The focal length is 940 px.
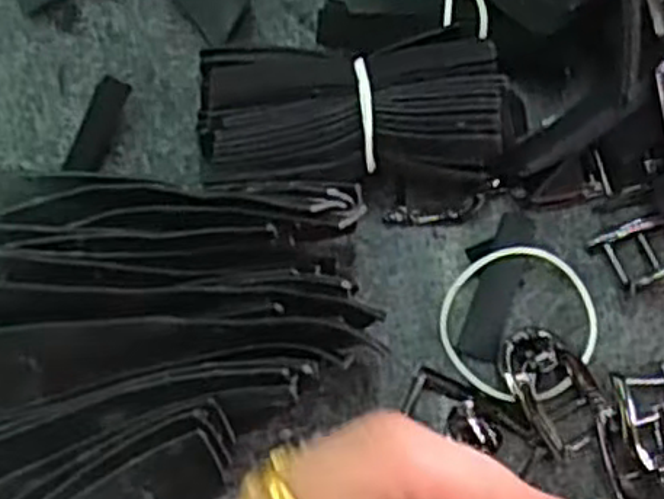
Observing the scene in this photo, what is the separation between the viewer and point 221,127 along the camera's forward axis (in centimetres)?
27.9

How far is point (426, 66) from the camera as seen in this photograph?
0.279m

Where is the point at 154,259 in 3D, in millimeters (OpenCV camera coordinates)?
(-50, 3, 267)

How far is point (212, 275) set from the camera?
262 millimetres

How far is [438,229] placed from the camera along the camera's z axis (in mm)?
297

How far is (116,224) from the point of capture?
27.7cm

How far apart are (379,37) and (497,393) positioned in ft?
0.387

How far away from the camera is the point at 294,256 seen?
0.265 meters

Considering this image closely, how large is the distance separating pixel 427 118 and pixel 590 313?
0.077m

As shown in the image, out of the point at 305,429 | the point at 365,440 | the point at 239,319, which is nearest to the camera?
the point at 365,440

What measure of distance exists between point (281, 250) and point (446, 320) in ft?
0.188

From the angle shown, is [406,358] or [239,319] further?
[406,358]

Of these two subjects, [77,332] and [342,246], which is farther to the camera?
[342,246]

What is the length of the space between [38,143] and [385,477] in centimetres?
20.5

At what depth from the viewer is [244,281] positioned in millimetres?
259

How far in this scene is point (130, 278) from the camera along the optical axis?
0.864 feet

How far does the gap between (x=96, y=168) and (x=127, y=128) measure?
17mm

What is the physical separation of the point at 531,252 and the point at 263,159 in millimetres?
86

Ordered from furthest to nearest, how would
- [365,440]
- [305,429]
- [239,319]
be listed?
[305,429]
[239,319]
[365,440]

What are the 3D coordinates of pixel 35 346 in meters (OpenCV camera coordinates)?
(-0.081, 0.026, 0.259)

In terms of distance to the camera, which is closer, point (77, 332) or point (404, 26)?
point (77, 332)

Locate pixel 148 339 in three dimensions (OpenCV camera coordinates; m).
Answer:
(-0.049, 0.024, 0.256)

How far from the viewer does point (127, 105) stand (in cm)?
31.4
